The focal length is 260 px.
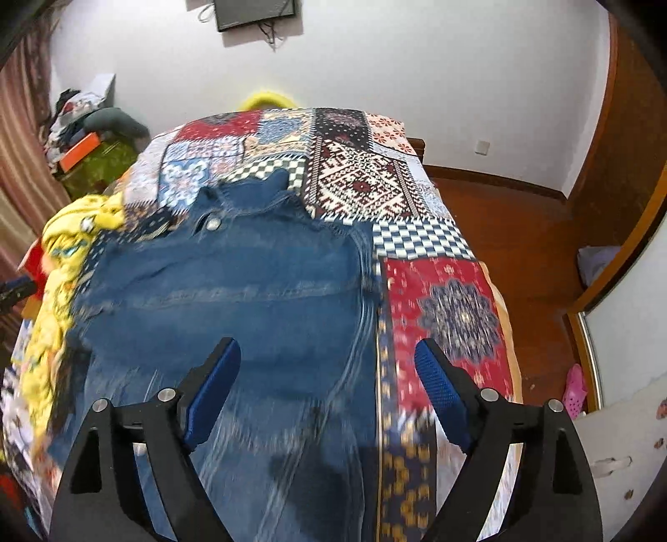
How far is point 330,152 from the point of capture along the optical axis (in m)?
0.491

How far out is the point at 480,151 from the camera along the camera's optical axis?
122.3 centimetres

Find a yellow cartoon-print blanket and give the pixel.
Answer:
[70,246]

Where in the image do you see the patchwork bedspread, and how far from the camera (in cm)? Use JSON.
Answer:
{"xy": [358, 175], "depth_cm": 48.2}

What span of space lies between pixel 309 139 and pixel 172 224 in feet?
1.125

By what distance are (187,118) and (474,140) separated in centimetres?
169.5

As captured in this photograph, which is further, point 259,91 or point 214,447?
point 259,91

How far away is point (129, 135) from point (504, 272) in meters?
2.210

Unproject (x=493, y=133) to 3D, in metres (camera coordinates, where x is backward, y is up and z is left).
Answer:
(-1.099, 0.846, -0.995)

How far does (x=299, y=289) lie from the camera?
0.292 meters

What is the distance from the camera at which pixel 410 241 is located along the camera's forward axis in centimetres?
37.3

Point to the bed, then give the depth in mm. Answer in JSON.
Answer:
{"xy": [441, 287], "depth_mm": 300}

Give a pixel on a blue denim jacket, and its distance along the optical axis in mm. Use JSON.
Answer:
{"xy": [234, 292], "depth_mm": 287}

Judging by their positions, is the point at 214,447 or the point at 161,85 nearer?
the point at 214,447

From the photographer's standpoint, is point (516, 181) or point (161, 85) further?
point (516, 181)

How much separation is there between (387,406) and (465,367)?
0.309 feet

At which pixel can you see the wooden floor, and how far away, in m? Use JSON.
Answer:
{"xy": [512, 233], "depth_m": 1.100}

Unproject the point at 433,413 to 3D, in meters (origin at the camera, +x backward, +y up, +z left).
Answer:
(-0.201, -0.129, -0.102)

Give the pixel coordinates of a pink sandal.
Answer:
[575, 390]

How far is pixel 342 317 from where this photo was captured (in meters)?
0.270

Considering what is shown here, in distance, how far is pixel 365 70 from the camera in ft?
3.114

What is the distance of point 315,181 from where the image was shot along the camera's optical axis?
449 mm

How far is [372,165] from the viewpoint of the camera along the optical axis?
0.502 metres
